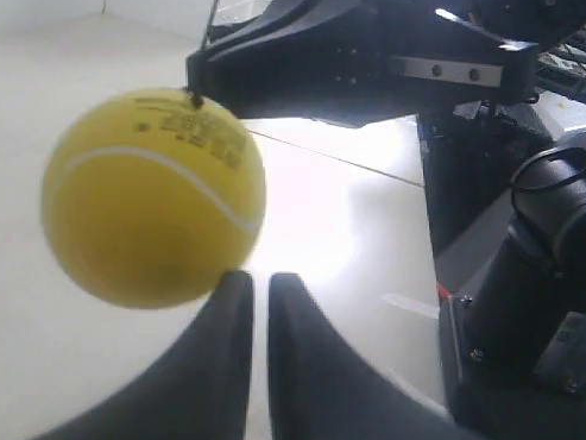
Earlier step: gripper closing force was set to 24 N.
Question: Of the spot at pixel (402, 36) and the spot at pixel (265, 318), which lies nearer to the camera? Answer in JSON.
Answer: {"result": "spot at pixel (265, 318)"}

Question: Give the depth of the spot at pixel (42, 315) relative to the camera. [mm] Answer in JSON.
Answer: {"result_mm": 413}

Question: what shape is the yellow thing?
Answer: It's round, like a sphere.

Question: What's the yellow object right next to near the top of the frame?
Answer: It's right next to the tip of a black robot part.

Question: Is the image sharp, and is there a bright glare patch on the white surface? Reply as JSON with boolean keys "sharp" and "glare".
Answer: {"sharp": false, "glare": true}

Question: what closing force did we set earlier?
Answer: 24 N

